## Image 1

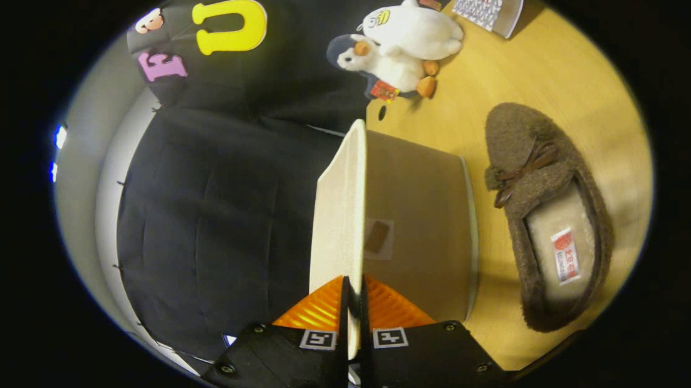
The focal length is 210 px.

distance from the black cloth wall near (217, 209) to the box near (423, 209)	35.9 inches
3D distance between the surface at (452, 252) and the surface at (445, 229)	1.2 inches
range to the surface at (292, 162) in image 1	38.4 inches
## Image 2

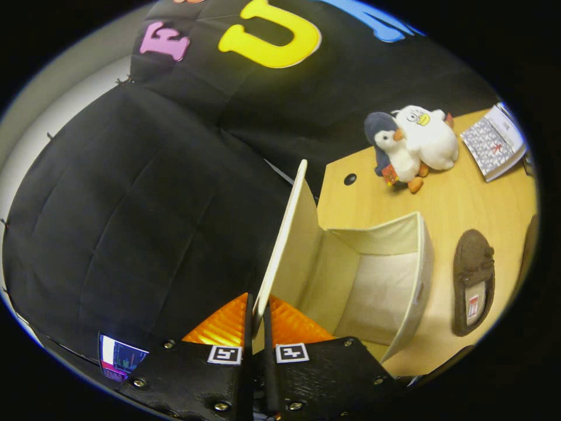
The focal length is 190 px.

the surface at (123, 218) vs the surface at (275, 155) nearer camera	the surface at (123, 218)
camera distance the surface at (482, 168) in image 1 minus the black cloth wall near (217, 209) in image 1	-23.4 inches
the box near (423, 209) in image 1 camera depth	7.4 inches
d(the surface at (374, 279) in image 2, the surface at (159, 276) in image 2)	30.0 inches
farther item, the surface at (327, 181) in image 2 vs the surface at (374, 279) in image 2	the surface at (327, 181) in image 2
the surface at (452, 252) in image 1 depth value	7.4 inches
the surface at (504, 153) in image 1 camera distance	5.2 inches
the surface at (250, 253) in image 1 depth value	32.0 inches
